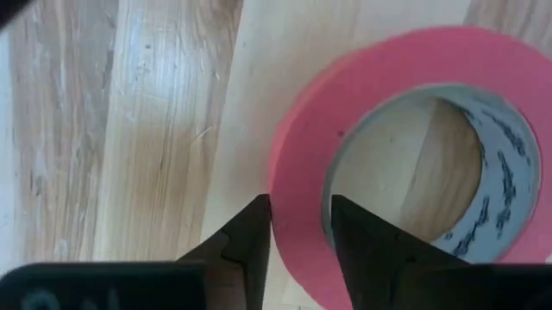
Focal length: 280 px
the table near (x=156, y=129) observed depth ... 11.2 centimetres
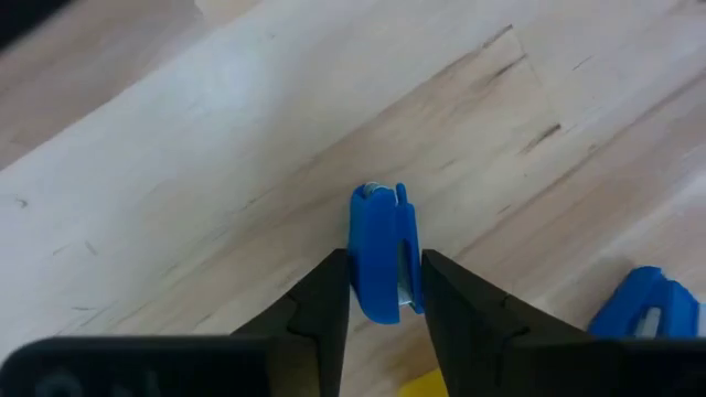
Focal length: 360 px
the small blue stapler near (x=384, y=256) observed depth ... 9.8 centimetres
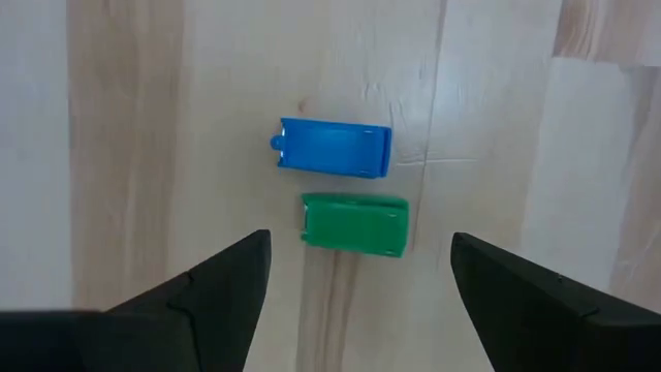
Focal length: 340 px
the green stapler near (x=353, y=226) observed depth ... 11.2 centimetres
